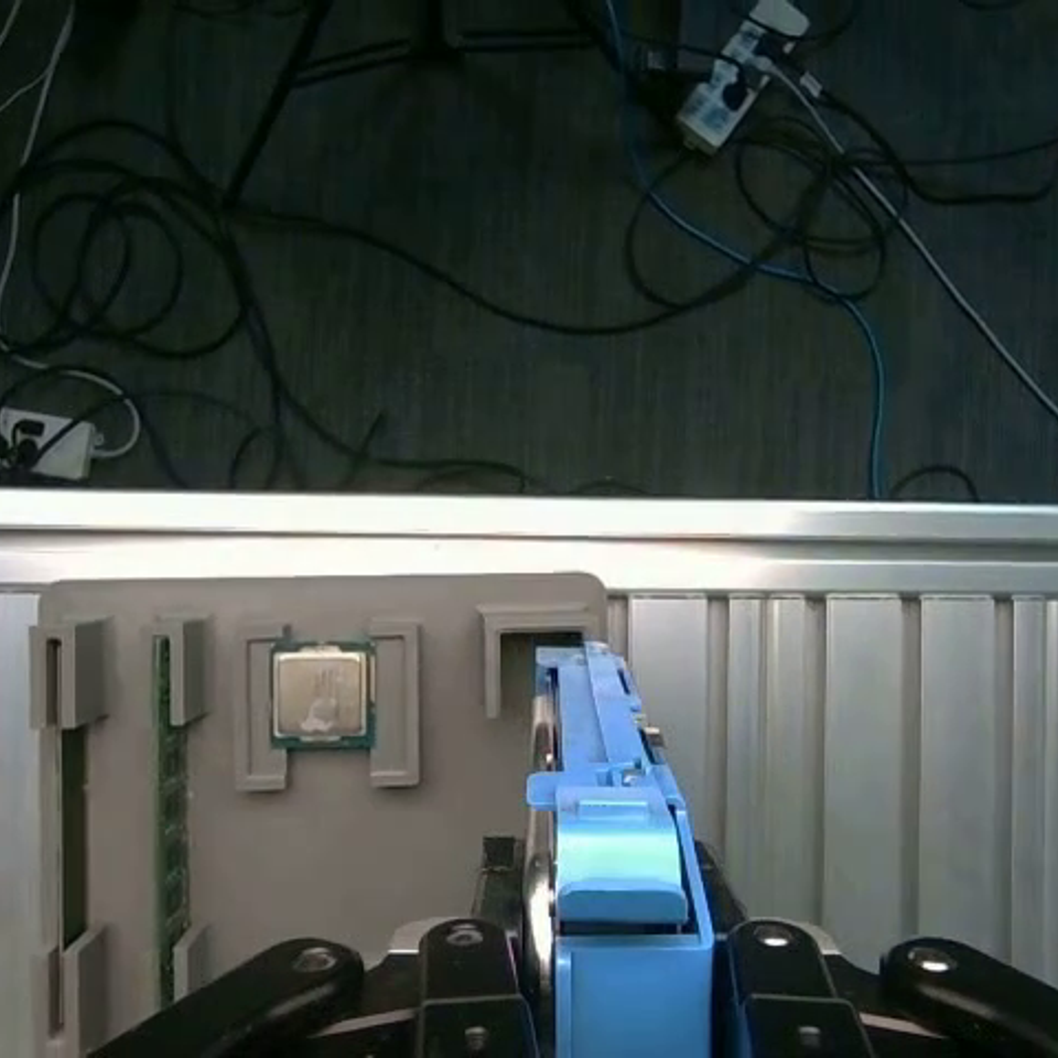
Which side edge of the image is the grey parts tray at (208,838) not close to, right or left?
right
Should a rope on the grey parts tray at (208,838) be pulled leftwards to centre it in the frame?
no
